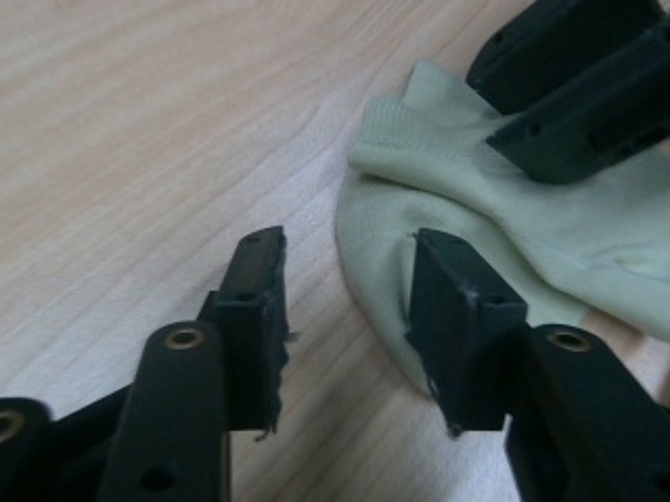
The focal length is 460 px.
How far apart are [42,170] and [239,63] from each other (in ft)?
0.23

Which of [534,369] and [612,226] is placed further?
[612,226]

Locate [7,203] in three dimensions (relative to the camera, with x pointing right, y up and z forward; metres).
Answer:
(-0.092, 0.013, 0.122)

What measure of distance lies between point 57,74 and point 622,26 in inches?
6.34

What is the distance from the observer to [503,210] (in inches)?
4.23

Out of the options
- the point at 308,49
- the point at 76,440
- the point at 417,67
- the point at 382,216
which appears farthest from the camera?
the point at 308,49

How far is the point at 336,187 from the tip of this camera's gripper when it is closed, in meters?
0.03

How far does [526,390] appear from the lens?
0.211 feet

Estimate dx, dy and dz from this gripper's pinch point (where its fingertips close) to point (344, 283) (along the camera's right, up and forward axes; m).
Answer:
(0.000, -0.001, 0.004)

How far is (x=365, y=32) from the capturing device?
0.16 metres

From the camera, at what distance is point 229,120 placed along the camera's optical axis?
140 millimetres

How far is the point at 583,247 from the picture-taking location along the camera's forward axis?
10.8 centimetres

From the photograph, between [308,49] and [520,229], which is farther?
[308,49]

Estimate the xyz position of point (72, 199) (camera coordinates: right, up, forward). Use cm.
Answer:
(-7.4, 1.5, 12.4)

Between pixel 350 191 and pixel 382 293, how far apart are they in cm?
3.6

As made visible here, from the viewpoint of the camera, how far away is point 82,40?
0.490 feet

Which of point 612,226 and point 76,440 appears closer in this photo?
point 76,440

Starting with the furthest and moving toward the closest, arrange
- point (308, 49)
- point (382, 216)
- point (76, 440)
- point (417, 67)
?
point (308, 49) > point (417, 67) > point (382, 216) > point (76, 440)

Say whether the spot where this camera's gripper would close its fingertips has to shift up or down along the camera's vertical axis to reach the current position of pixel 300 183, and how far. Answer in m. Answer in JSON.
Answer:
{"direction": "up", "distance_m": 0.027}

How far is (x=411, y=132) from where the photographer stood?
11.5 centimetres

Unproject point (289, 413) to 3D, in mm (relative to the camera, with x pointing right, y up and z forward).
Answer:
(-11, -38, 105)

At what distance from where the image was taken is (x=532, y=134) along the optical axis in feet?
0.33

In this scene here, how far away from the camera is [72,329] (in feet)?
0.36

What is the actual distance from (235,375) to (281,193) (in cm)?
6.8

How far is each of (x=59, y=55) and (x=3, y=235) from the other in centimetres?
6.8

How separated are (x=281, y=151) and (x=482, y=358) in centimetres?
9.0

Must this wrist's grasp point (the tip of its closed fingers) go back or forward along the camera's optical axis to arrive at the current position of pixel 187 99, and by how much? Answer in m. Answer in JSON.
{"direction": "forward", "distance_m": 0.028}
